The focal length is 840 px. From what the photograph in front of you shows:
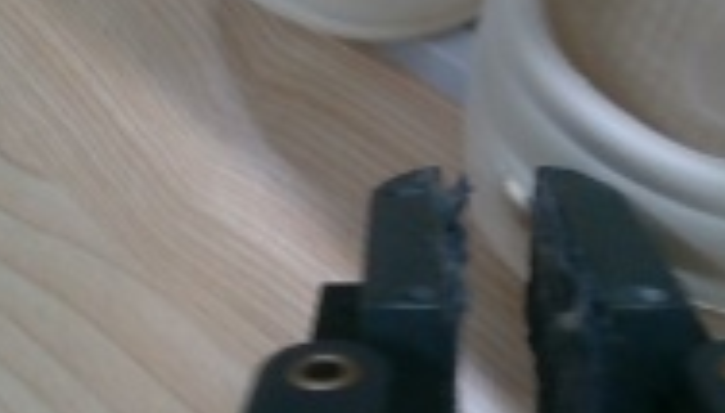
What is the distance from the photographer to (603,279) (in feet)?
0.248

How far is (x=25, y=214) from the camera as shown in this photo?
0.184 metres

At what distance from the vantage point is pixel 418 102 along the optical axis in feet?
0.597

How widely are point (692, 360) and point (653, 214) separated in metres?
0.019

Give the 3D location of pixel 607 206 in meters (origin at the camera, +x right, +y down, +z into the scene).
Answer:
(0.026, 0.000, 0.086)

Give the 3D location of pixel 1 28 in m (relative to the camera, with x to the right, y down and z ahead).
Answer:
(-0.089, -0.044, 0.213)

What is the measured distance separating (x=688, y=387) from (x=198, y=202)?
127 mm

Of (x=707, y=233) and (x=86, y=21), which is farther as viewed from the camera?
(x=86, y=21)

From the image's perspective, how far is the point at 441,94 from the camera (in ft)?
0.597

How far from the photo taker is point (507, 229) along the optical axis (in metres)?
0.122

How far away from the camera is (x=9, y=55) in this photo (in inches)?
8.18

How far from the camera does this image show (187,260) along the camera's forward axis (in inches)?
6.79

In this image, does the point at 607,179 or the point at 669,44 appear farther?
the point at 669,44

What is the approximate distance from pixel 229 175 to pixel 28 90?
58 mm

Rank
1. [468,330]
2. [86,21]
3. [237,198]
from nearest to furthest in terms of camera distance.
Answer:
1. [468,330]
2. [237,198]
3. [86,21]

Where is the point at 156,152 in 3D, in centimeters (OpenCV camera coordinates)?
(-4.5, -1.2, 18.7)

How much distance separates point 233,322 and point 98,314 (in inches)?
1.10

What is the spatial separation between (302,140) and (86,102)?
0.053 meters

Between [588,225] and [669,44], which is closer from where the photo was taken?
[588,225]

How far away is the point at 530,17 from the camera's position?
0.091 m

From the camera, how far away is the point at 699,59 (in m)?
0.119

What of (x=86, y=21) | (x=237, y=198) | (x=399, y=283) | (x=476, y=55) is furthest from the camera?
(x=86, y=21)

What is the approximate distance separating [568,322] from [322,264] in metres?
0.091
